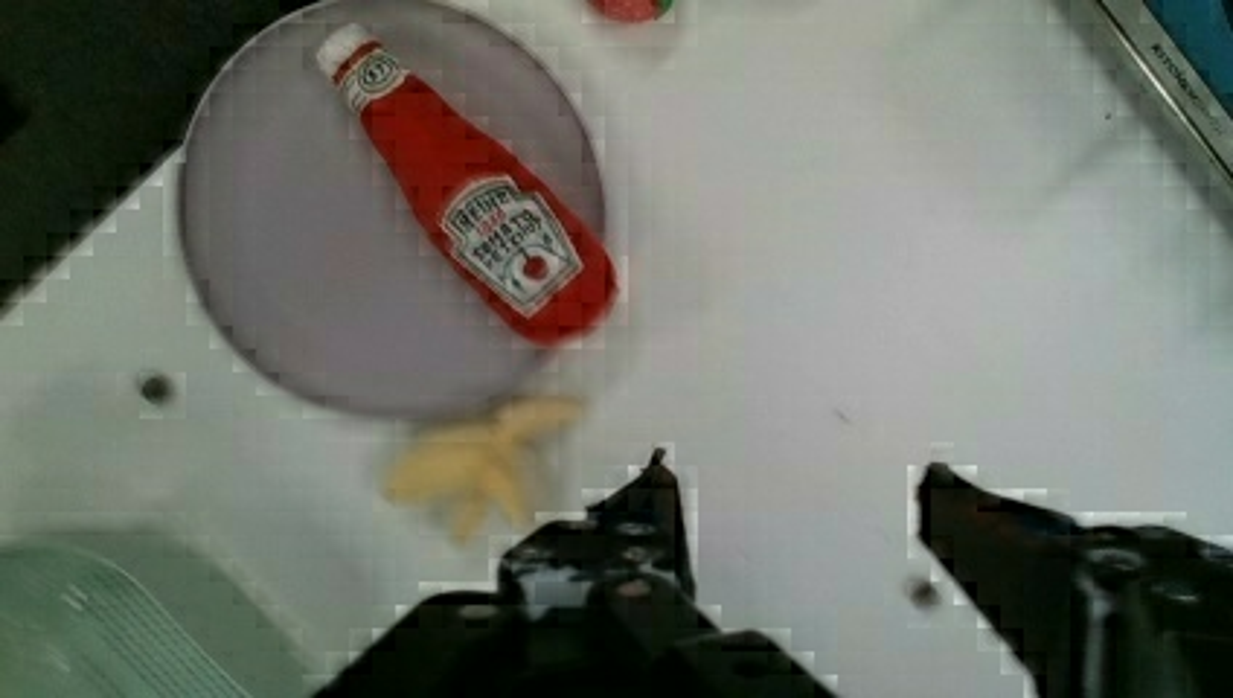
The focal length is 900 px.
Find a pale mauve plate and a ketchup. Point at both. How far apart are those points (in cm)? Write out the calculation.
Pale mauve plate: at (306, 274), depth ≈ 51.8 cm
Ketchup: at (481, 219), depth ≈ 46.0 cm
Gap in the image plane ≈ 11.3 cm
Depth gap = 51.8 - 46.0 = 5.8 cm
Distance = √(gap in the image plane² + depth gap²) = √(11.3² + 5.8²) = 12.7 cm
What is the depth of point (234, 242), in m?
0.511
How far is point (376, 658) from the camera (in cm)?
9.5
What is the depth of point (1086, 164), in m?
0.535
